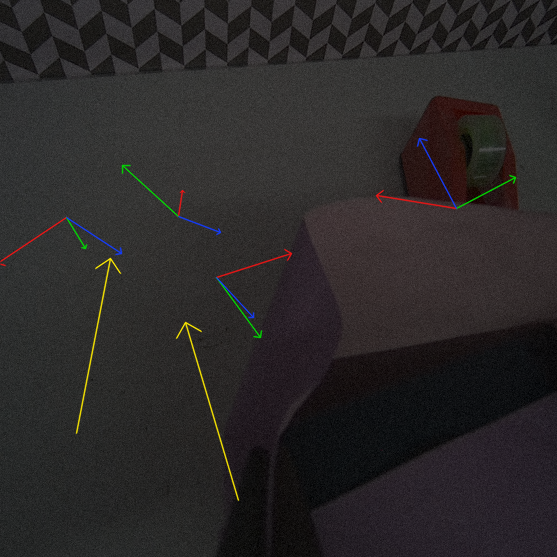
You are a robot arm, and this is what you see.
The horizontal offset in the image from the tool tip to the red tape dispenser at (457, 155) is 153 millimeters right.
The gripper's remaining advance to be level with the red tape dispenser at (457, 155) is 209 millimeters.
